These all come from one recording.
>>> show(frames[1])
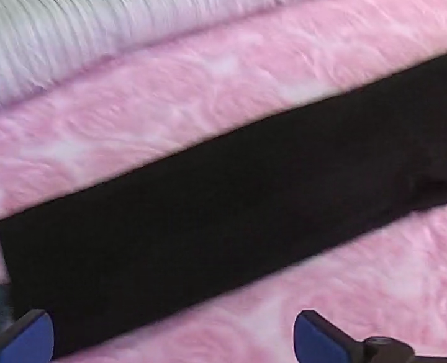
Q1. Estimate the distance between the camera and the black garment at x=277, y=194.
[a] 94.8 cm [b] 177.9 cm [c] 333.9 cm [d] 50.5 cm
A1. d

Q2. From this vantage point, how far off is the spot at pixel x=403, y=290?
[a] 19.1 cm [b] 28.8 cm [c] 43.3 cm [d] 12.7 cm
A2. c

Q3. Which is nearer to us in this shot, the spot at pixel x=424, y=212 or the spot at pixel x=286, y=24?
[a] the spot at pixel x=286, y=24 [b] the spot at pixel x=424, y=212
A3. b

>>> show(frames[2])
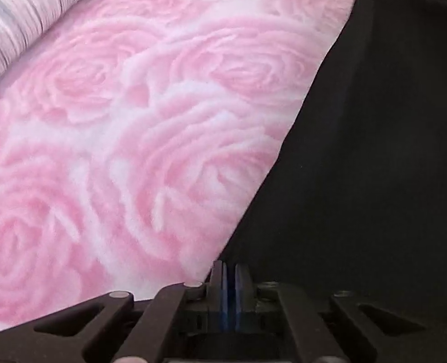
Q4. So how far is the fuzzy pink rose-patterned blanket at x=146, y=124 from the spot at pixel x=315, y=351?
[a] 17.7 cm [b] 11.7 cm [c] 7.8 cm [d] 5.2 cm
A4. a

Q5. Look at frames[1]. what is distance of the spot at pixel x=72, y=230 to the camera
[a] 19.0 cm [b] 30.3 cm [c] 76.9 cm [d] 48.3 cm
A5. d

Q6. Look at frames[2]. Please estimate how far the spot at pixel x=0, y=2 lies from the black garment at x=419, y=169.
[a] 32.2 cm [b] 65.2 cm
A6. a

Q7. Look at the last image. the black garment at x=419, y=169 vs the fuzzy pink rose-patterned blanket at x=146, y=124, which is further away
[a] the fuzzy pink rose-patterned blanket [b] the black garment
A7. a

